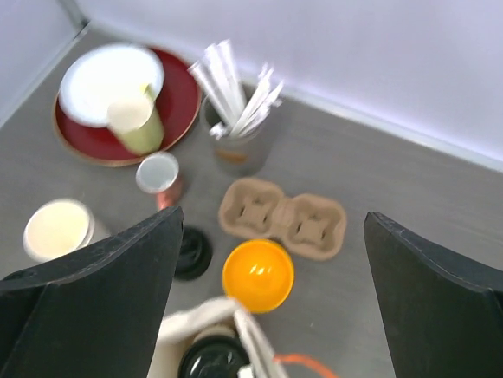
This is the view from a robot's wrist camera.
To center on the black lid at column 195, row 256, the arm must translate left.
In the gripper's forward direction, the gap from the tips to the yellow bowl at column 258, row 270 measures 16.3 cm.
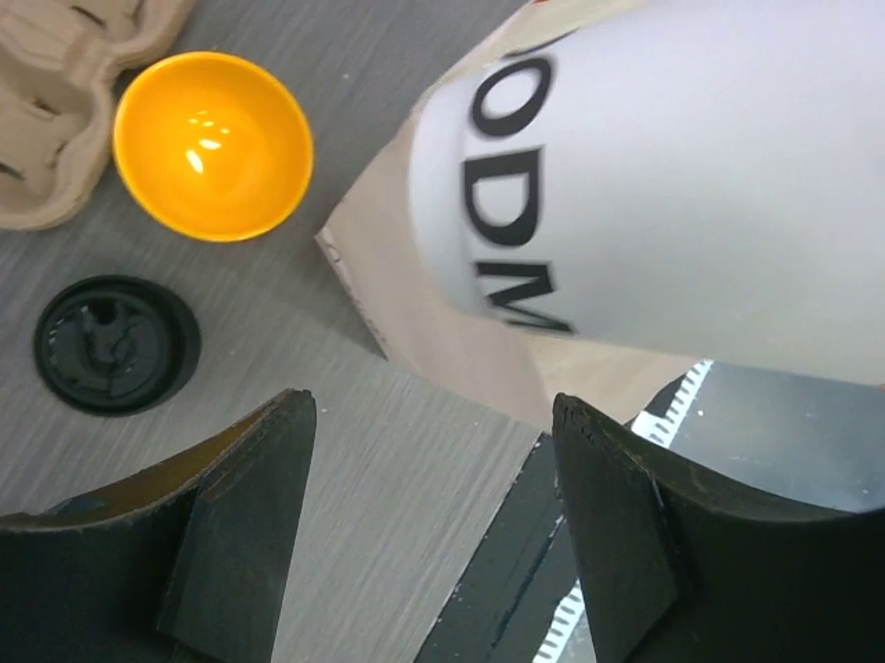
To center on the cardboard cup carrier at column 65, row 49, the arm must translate left.
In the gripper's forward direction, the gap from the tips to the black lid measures 12.5 cm.
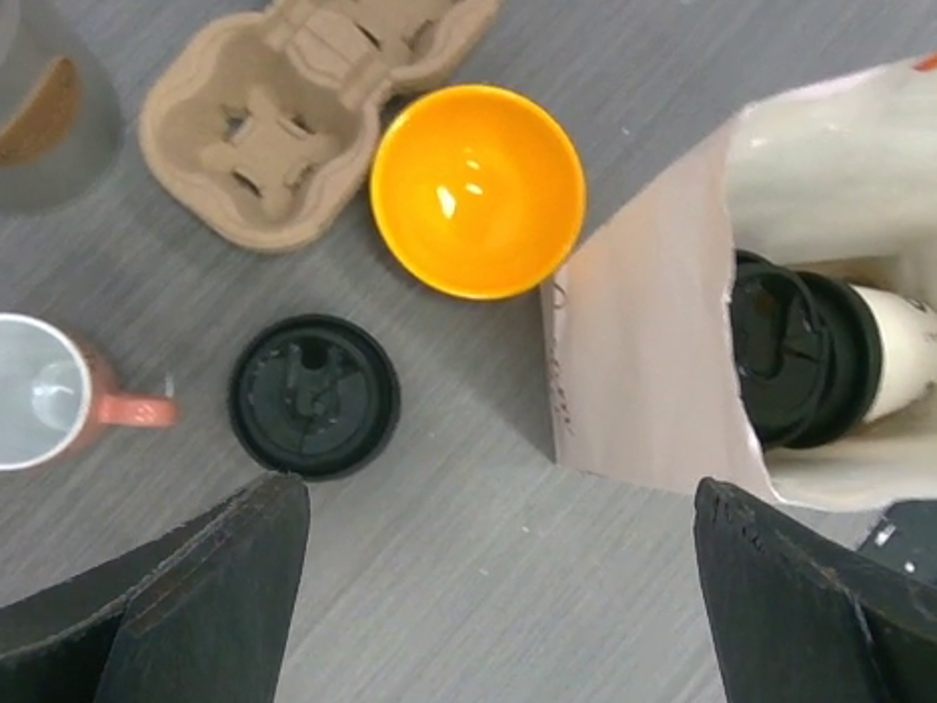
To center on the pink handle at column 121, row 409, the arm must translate left.
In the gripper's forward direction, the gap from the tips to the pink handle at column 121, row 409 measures 14.6 cm.
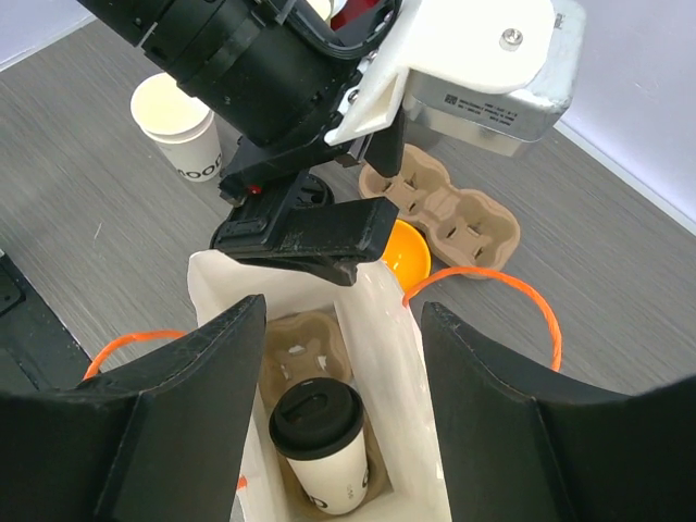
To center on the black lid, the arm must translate left.
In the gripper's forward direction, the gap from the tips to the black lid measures 5.2 cm.
